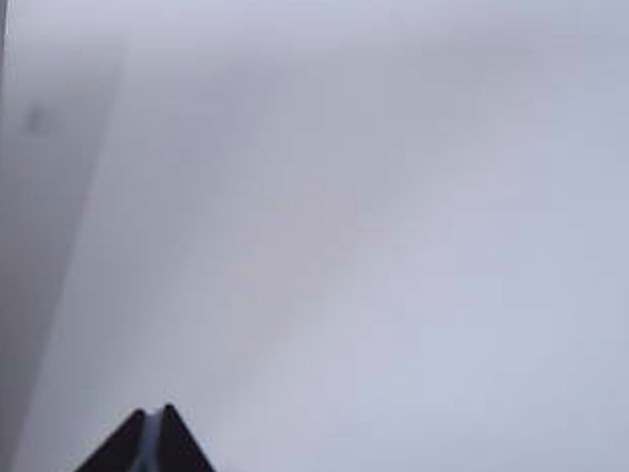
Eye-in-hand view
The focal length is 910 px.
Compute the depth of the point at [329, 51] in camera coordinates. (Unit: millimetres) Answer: 298mm
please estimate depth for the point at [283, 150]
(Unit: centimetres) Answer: 26.9cm
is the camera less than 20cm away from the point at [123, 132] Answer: no
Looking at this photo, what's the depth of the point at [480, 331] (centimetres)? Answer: 22.8cm
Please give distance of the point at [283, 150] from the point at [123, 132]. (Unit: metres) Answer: 0.050m
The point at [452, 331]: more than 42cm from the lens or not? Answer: no
